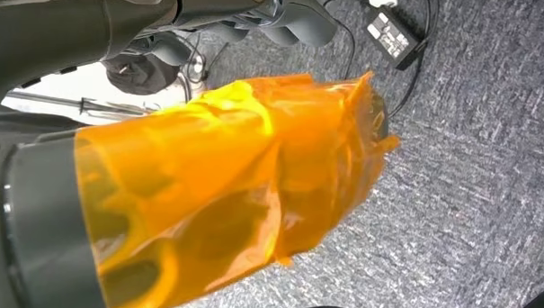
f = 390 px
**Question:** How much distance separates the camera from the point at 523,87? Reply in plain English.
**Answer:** Around 50.3 centimetres.

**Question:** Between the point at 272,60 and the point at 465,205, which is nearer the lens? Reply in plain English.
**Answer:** The point at 465,205 is in front.

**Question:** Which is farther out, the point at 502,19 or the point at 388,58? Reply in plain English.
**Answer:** Looks like the point at 388,58.

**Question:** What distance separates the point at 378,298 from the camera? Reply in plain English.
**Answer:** Roughly 61.5 centimetres from the viewpoint.

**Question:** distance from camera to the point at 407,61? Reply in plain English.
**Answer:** Somewhere near 59.8 centimetres.

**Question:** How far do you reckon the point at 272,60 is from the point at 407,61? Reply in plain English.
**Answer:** Somewhere around 32.4 centimetres.

